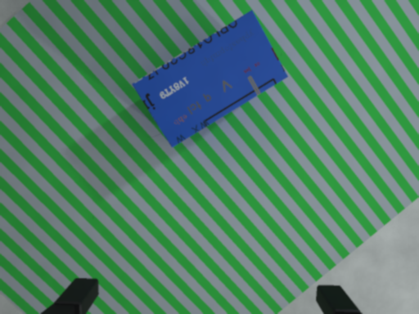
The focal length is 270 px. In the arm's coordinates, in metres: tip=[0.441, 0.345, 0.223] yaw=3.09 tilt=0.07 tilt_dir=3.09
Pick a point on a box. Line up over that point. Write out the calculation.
Box: pixel (210, 79)
Where the gripper would land: (197, 182)
Offset right in the image ~ 0.007 m
Offset up in the image ~ 0.100 m
Image right, in the arm's axes = (cos(yaw), sin(yaw)) = (cos(3.09), sin(3.09)) = (-0.999, 0.052)
Image up, in the arm's axes = (-sin(yaw), cos(yaw)) = (-0.052, -0.999)
Move = offset right * image right + offset up * image up = 0.007 * (-0.999, 0.052) + 0.100 * (-0.052, -0.999) = (-0.012, -0.100) m
New position = tip + move = (0.441, 0.345) + (-0.012, -0.100) = (0.429, 0.245) m
Length of the move = sqrt((-0.012)**2 + (-0.100)**2) = 0.101 m
Lined up to begin with (within 0.02 m)? 0.101 >= 0.02, so no
